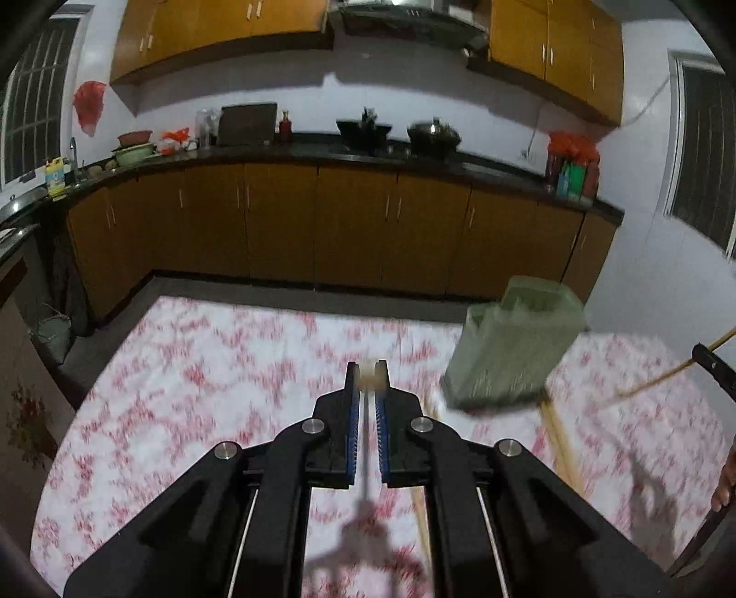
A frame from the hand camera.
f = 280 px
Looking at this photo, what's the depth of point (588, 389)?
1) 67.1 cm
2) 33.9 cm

2)

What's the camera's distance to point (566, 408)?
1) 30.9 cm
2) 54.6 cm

1)

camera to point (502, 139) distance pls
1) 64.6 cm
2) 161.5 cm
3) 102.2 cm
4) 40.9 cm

2)

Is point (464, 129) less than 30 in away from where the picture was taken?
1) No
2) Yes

1)

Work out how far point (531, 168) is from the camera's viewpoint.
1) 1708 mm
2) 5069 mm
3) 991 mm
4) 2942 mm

1)

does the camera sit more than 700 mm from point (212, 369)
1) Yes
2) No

2)

